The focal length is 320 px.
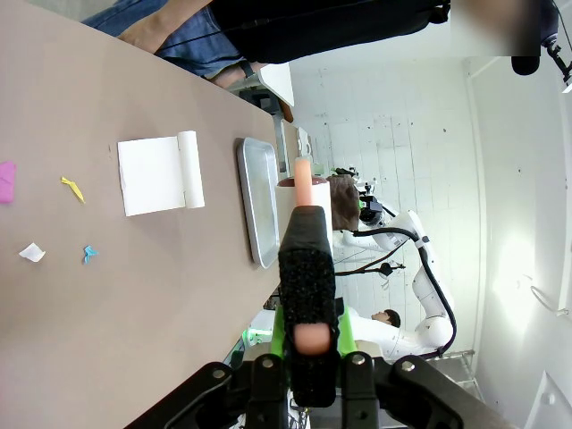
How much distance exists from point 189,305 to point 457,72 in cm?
377.6

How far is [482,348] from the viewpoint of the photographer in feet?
10.22

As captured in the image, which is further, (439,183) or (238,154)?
(439,183)

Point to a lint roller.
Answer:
(303, 191)

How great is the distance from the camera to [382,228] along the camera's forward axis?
1106mm

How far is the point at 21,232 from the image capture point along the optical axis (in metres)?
0.24

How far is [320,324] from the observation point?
103 millimetres

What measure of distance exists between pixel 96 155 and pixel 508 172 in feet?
10.27

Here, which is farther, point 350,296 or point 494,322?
point 350,296

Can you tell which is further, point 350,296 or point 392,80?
point 350,296

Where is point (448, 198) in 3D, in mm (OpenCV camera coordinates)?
(1807, -229, 3304)

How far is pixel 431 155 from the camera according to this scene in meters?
3.31

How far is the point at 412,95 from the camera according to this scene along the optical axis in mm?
3276

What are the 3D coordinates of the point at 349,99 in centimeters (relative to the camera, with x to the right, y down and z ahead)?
(72.0, -136.3, 348.2)

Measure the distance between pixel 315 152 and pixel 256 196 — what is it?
283.5 cm

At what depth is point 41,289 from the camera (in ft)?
0.84

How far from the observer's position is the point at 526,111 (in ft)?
6.46

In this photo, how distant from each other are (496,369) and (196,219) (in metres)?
3.51
